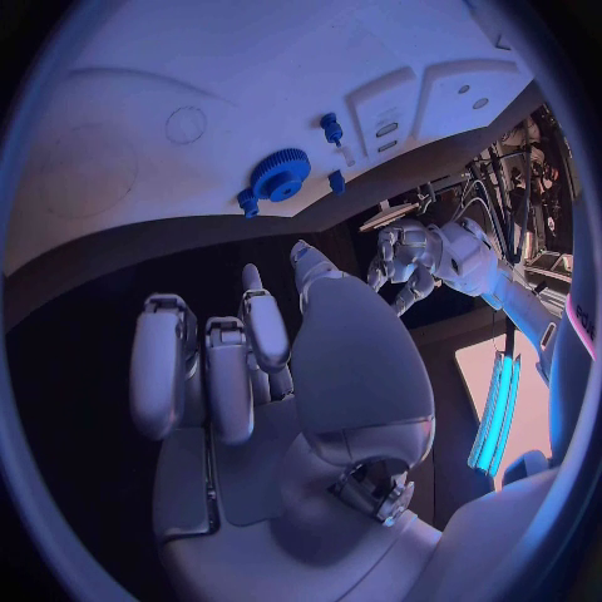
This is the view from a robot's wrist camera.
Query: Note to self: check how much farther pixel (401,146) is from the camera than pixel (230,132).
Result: 7.7cm
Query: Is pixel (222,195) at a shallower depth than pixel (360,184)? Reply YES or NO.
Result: YES
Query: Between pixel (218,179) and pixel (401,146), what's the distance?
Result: 21.9cm
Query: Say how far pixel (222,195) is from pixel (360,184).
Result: 26.5cm
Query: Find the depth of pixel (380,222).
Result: 137.8cm
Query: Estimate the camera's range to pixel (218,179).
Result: 12.1cm
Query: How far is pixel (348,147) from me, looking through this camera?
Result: 14.8cm
